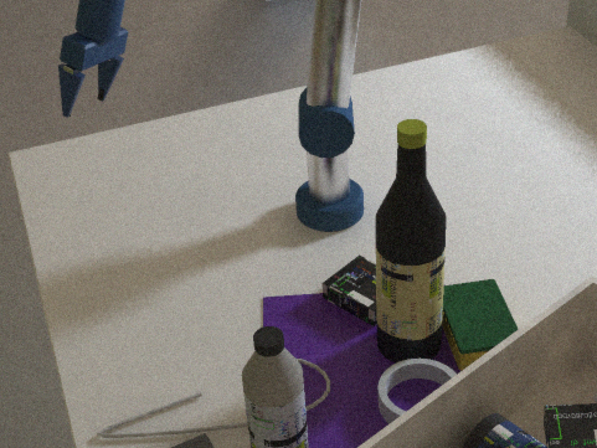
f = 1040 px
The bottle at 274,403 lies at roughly 1024 mm from the camera.
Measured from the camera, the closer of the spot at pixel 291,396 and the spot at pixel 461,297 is the spot at pixel 291,396.
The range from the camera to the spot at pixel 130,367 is 1227 mm.
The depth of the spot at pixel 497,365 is 1053 mm.
